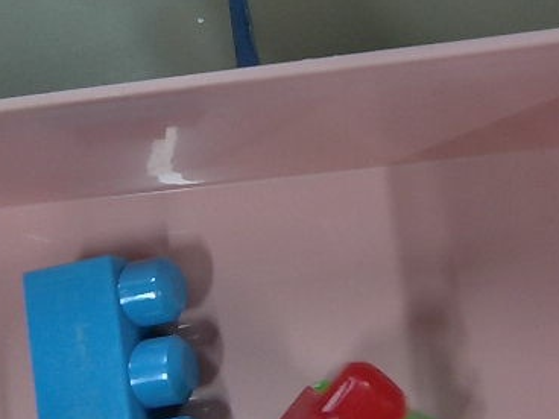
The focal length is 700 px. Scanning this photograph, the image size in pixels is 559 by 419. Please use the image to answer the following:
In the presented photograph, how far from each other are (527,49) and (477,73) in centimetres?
1.7

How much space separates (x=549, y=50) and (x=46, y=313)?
206 millimetres

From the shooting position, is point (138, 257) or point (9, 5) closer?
point (138, 257)

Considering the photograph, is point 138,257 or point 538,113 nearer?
point 538,113

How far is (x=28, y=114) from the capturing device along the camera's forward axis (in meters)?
0.22

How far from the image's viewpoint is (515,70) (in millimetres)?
201

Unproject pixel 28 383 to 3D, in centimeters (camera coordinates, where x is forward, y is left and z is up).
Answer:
(31.2, 10.9, -7.6)

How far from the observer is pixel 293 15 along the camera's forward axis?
313 millimetres

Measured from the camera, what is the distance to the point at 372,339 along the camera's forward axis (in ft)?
0.93

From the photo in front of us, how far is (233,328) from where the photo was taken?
29.5 centimetres

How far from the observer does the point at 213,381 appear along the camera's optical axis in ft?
0.96

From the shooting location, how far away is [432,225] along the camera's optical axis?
0.931 feet

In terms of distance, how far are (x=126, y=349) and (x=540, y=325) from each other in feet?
0.53

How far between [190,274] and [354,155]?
0.286 ft

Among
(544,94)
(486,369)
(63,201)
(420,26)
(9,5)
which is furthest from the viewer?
(9,5)

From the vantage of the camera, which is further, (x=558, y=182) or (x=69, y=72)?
(x=69, y=72)

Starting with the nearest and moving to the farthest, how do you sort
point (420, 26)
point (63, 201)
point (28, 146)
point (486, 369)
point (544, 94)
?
point (544, 94) → point (28, 146) → point (486, 369) → point (420, 26) → point (63, 201)

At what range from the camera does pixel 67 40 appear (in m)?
0.34

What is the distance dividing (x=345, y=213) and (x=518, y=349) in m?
0.09

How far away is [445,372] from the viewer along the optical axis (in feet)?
0.90

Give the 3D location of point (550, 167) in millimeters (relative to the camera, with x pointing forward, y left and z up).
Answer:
(277, -110, 17)

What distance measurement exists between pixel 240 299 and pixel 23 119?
117 millimetres

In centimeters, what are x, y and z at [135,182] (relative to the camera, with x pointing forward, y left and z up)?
(30.0, 6.0, 1.1)
